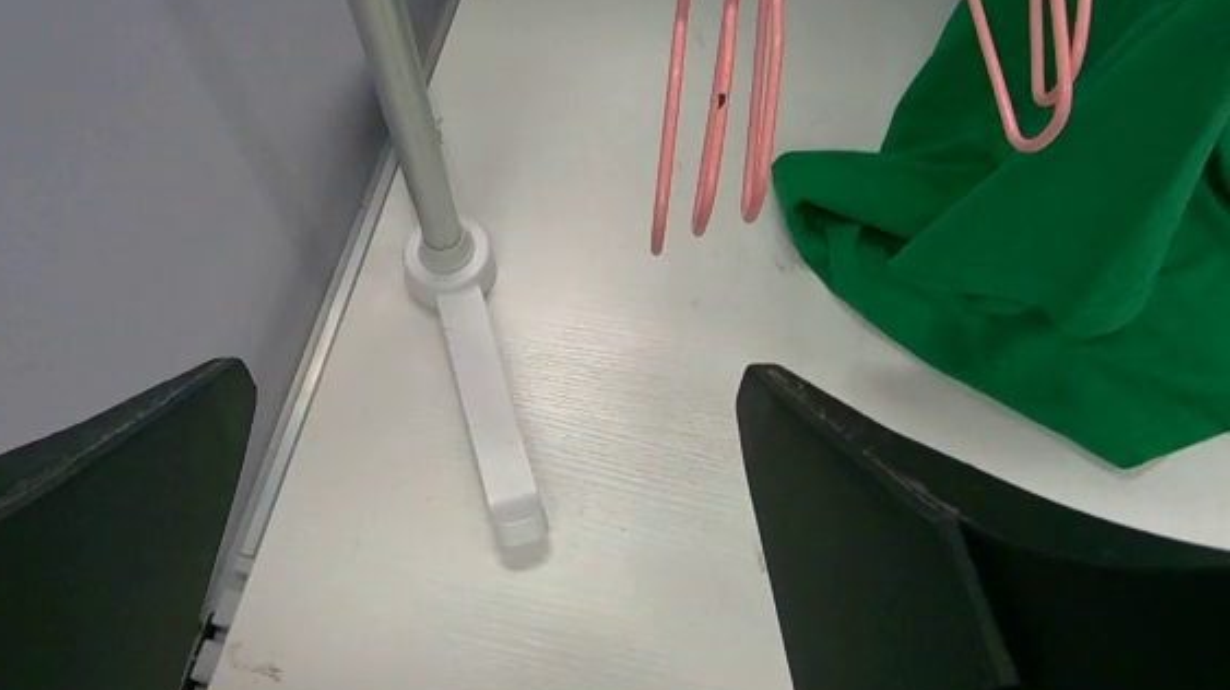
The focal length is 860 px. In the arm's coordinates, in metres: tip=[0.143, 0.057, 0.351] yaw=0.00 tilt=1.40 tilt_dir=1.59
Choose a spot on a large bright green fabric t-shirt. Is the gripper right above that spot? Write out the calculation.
Large bright green fabric t-shirt: at (1058, 278)
Where the gripper would land: (579, 632)
Error right in the picture ≈ 0.245 m
Error up in the picture ≈ 0.150 m
Picture right, in the arm's axes = (cos(yaw), sin(yaw)) = (cos(0.00), sin(0.00)) = (1.000, 0.000)
Picture up, in the arm's axes = (-sin(yaw), cos(yaw)) = (0.000, 1.000)
Move = error right × picture right + error up × picture up = 0.245 × (1.000, 0.000) + 0.150 × (0.000, 1.000) = (0.245, 0.150) m
Target = tip + move = (0.143, 0.057) + (0.245, 0.150) = (0.388, 0.207) m
Distance to move = √(0.245² + 0.150²) = 0.287 m
Lined up (within 0.02 m)? 0.287 ≥ 0.02, so no
